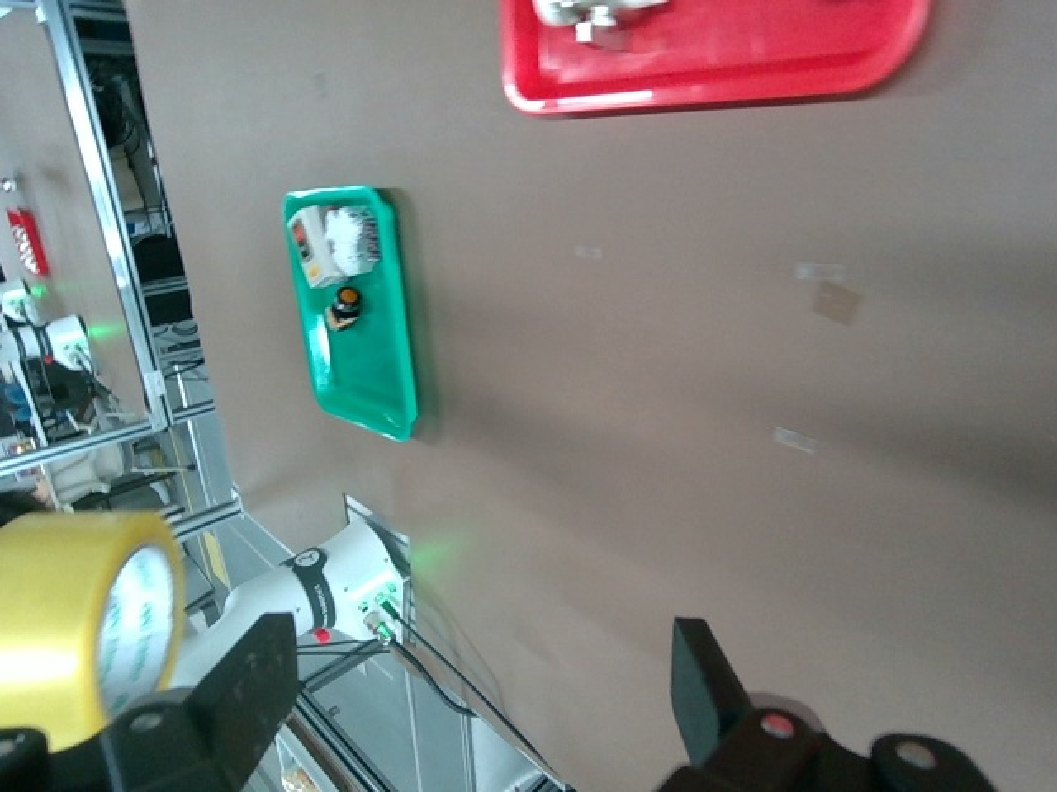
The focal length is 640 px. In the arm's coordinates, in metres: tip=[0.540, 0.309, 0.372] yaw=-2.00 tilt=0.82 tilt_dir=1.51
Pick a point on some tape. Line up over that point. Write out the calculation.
Tape: pixel (90, 581)
Where the gripper would land: (919, 330)
Gap right in the image ≈ -0.193 m
Gap up in the image ≈ -0.056 m
Image right, in the arm's axes = (cos(yaw), sin(yaw)) = (cos(-2.00), sin(-2.00)) = (-0.416, -0.909)
Image up, in the arm's axes = (-sin(yaw), cos(yaw)) = (0.909, -0.416)
Move = gap right × image right + gap up × image up = -0.193 × (-0.416, -0.909) + (-0.056) × (0.909, -0.416) = (0.029, 0.199) m
New position = tip + move = (0.540, 0.309) + (0.029, 0.199) = (0.569, 0.508) m
Length of the move = √(0.029² + 0.199²) = 0.201 m
Lined up already (within 0.02 m)? 0.201 ≥ 0.02, so no
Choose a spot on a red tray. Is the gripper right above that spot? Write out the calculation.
Red tray: pixel (699, 53)
Where the gripper would land: (919, 330)
Gap right in the image ≈ -0.176 m
Gap up in the image ≈ 0.175 m
Image right, in the arm's axes = (cos(yaw), sin(yaw)) = (cos(-2.00), sin(-2.00)) = (-0.416, -0.909)
Image up, in the arm's axes = (-sin(yaw), cos(yaw)) = (0.909, -0.416)
Move = gap right × image right + gap up × image up = -0.176 × (-0.416, -0.909) + 0.175 × (0.909, -0.416) = (0.232, 0.087) m
New position = tip + move = (0.540, 0.309) + (0.232, 0.087) = (0.772, 0.396) m
Length of the move = √(0.232² + 0.087²) = 0.248 m
Lined up (within 0.02 m)? 0.248 ≥ 0.02, so no
